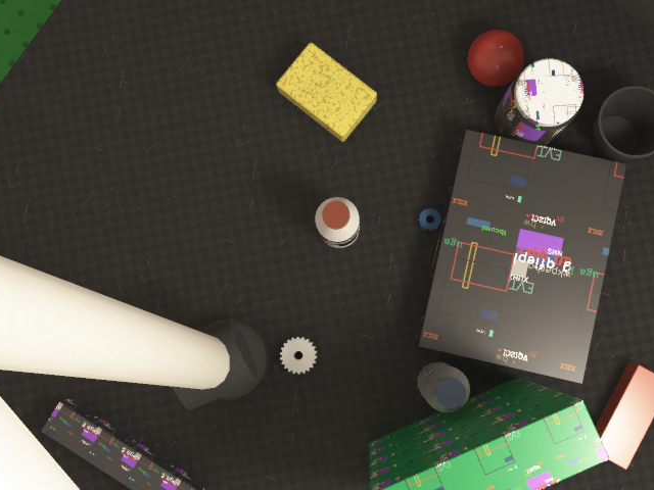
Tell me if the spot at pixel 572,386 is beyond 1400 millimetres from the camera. nope
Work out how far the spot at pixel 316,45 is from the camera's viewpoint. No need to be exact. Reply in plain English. The distance between the camera and the spot at pixel 316,45 comes out to 1037 millimetres.
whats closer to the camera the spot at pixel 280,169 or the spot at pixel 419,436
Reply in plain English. From the camera's viewpoint, the closer of the spot at pixel 280,169 and the spot at pixel 419,436 is the spot at pixel 419,436.
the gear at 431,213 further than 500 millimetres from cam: yep
